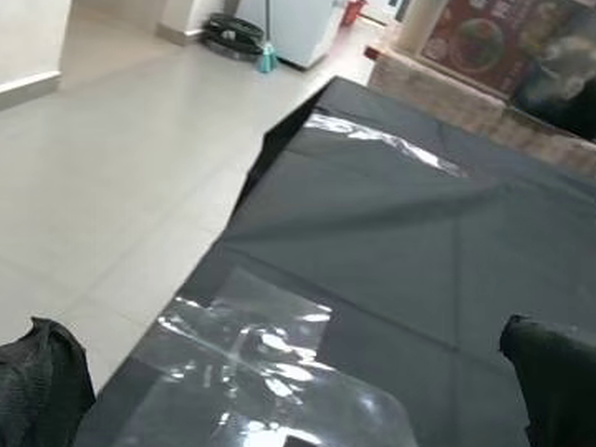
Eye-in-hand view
Prompt: Estimate the camera's range to the point at (391,232). Give it in inches. Number only.
Response: 20

Prompt: Range to the point at (57,408) (inches)? Number only.
Response: 3

Prompt: Say the depth of the point at (507,265). Give it in inches. Number only.
Response: 21

Prompt: How far does the point at (381,373) lie from the point of view of this shot (inches)? Number only.
Response: 13

Prompt: The point at (499,4) — depth (inches)? Number only.
Response: 49

Prompt: Judging by depth only, is the point at (307,249) nearer to the viewer than the point at (353,384)? Write 1 for yes and 0 for no.
Response: 0

